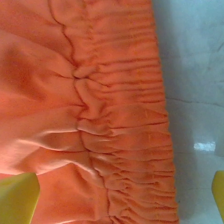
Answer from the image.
[request] Quick check: how far is the gathered elastic waistband at (129,140) from the orange cloth at (45,93)? Reply in plain English.
[reply] Around 5.1 cm.
[request] Tell me the distance from the viewpoint to the gathered elastic waistband at (129,140). Reply in plain English.
[reply] 9.3 cm or so.
[request] camera to the orange cloth at (45,93) distance pls
Reply in plain English.
[reply] Somewhere near 9.9 cm.
